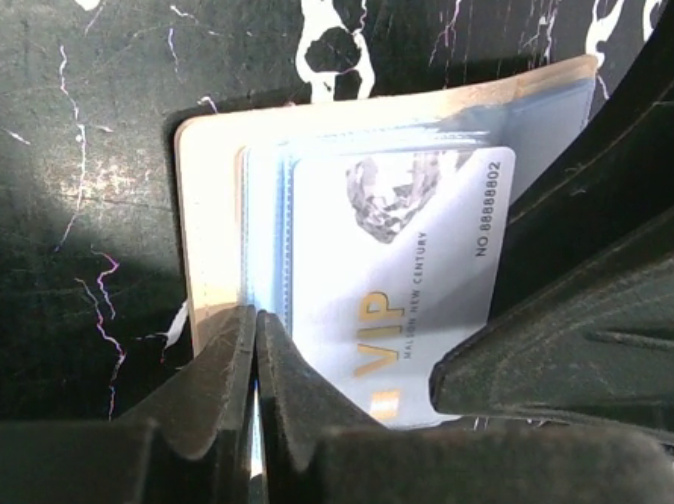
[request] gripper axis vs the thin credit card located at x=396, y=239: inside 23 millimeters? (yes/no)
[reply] no
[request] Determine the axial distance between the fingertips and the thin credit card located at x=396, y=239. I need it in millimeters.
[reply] 16
